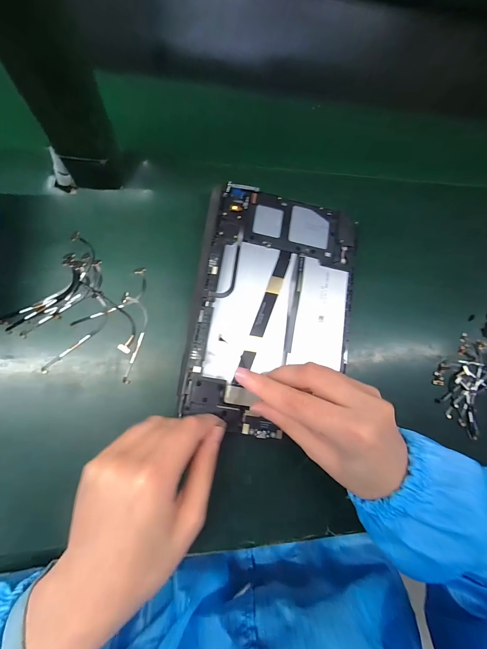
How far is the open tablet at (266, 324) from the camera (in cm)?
28.3
